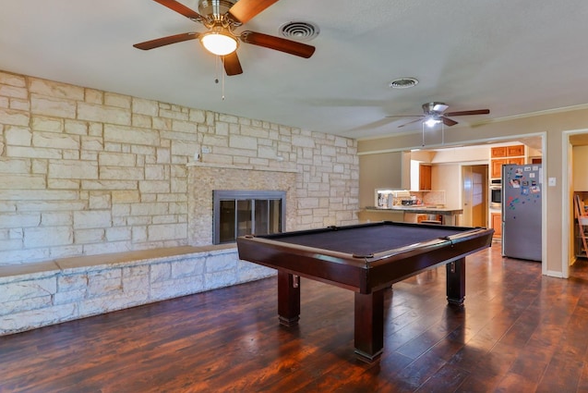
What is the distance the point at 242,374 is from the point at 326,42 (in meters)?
2.40

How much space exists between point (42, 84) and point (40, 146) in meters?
0.62

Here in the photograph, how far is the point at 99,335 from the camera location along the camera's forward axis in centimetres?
264

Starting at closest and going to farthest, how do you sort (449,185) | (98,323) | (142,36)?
(142,36), (98,323), (449,185)

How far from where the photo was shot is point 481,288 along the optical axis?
12.5 feet

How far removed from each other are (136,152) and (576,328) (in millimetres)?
4700

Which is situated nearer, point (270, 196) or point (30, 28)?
point (30, 28)

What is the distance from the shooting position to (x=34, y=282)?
108 inches

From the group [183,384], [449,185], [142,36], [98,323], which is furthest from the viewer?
[449,185]

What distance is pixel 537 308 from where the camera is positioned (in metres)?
3.17

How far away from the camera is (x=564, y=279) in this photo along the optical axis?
4155 millimetres

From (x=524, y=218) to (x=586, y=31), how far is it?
3989 mm

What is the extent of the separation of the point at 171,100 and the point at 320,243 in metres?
2.64

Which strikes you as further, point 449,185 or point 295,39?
point 449,185

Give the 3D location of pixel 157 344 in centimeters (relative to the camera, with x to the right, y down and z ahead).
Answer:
(-107, 115, 247)

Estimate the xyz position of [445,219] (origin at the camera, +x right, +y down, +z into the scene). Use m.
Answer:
(2.83, 0.43, 5.91)

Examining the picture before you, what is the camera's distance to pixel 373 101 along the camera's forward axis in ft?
12.6

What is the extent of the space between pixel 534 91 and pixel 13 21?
4.66 m

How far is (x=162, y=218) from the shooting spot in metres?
3.93

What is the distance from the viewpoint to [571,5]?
6.11ft

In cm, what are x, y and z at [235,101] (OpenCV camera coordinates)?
(-72, -117, 388)

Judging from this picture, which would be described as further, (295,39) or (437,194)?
(437,194)

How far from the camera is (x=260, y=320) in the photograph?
291 centimetres
